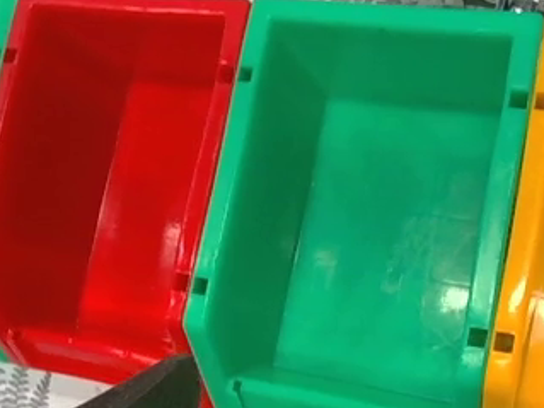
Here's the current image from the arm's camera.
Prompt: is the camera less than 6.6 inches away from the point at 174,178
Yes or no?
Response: No

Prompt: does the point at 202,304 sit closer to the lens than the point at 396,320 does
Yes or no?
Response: Yes

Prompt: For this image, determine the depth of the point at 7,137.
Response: 13.2 inches

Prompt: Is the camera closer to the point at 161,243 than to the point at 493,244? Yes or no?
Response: No

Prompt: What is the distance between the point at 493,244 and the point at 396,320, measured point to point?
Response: 3.8 inches

